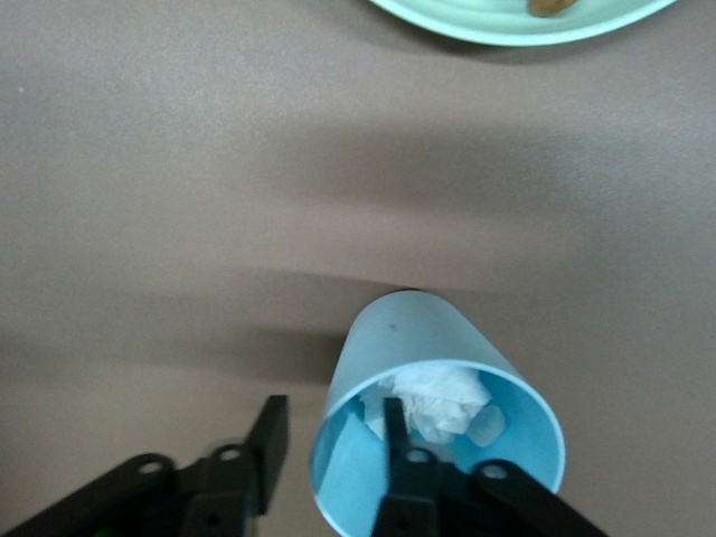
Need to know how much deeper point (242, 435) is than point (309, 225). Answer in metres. Around 0.035 m, I think.
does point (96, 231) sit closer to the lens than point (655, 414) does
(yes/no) yes
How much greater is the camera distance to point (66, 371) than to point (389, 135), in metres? Close to 0.033 m.
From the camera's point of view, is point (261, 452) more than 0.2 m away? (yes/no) no
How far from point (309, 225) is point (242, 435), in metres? It's about 0.117 m.
